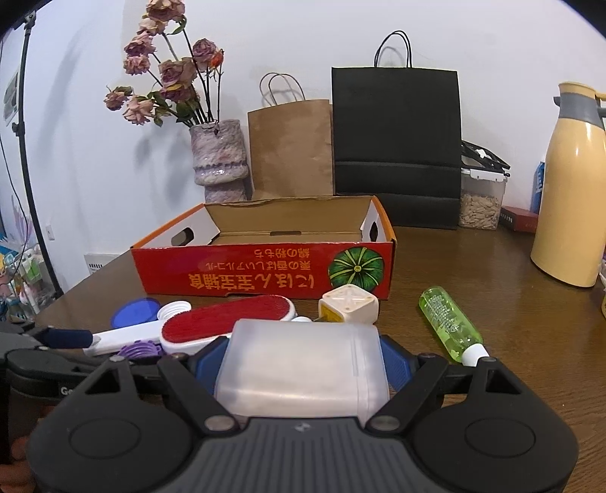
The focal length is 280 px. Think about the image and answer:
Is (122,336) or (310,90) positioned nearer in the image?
(122,336)

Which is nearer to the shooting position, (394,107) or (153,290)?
(153,290)

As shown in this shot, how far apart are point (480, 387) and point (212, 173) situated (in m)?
0.637

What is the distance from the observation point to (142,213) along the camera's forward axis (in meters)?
0.852

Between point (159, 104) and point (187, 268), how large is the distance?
51.4 centimetres

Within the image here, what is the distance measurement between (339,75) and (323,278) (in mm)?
421

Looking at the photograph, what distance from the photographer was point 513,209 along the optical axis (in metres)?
0.514

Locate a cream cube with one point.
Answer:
(349, 303)

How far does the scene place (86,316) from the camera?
0.311 meters

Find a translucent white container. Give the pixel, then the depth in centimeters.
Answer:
(303,364), 11.0 centimeters

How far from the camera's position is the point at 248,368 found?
105 mm

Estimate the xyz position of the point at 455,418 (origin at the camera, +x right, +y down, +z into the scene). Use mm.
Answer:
(36, 34, 53)

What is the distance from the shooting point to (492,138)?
49.6 centimetres

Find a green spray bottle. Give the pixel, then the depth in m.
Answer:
(451, 326), 0.216 m

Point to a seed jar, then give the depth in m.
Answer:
[481, 201], 0.481 m

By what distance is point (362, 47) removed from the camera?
18.85 inches

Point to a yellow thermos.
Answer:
(568, 190)

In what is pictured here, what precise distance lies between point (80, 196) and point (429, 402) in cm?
136.7

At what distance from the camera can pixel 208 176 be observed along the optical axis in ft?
1.928

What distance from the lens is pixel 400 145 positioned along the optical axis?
477mm

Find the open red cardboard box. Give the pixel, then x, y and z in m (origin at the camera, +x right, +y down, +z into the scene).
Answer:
(265,273), at (-0.043, -0.001, 0.310)

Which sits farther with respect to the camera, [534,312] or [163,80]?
[163,80]

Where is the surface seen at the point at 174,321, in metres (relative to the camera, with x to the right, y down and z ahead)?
(-0.124, 0.045, 0.247)
